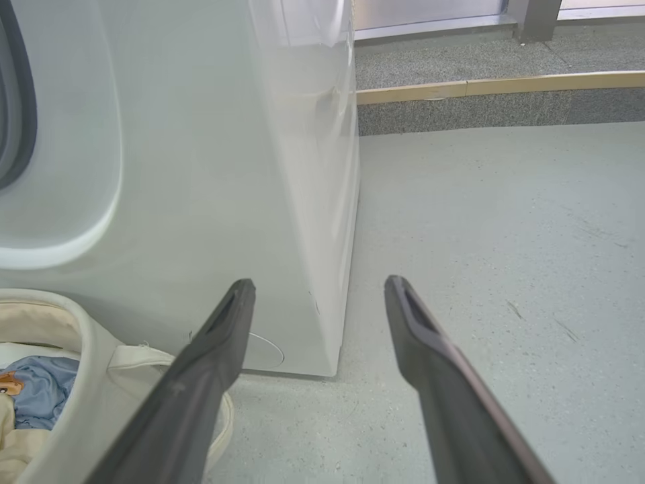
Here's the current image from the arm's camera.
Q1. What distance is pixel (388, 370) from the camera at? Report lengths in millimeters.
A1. 425

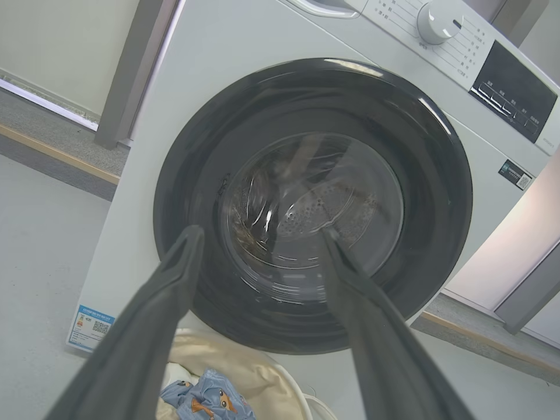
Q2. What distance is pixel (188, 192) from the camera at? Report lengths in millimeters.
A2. 428

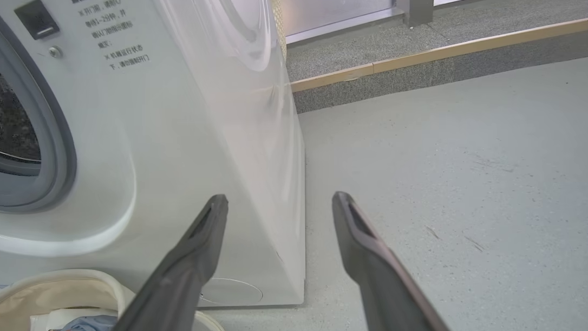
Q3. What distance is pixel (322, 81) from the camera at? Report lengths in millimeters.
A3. 848

